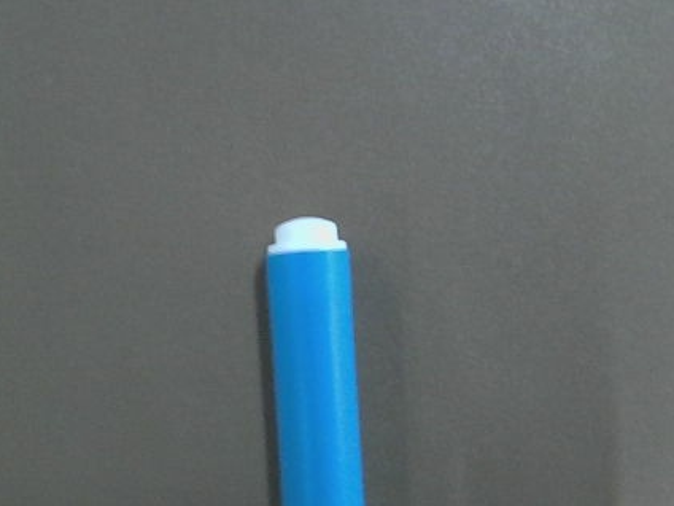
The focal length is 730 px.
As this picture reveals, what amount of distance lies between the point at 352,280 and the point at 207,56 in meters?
0.055

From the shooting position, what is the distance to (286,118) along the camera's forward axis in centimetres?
15.1

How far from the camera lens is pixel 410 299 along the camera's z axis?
0.494ft

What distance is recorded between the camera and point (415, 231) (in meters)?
0.151

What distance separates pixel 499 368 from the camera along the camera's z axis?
151mm

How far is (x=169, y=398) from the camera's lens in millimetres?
148

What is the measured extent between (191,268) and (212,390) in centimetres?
2.5

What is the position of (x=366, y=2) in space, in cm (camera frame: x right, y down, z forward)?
(0.6, -5.2, 15.2)

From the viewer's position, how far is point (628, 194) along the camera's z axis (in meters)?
0.153

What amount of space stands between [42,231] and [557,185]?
106 mm

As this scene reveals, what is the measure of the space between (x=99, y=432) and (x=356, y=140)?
0.079 m

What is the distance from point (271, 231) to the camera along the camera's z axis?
5.89 inches

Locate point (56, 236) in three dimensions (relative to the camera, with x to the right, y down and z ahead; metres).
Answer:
(-0.057, -0.003, 0.148)

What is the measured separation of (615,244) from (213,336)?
0.278 feet

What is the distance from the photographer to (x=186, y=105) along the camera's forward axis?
0.491 feet

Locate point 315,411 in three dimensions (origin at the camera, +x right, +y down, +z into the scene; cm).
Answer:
(-0.4, 3.0, 13.7)

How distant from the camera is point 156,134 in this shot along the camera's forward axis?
0.490 feet

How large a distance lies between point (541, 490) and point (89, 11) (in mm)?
135
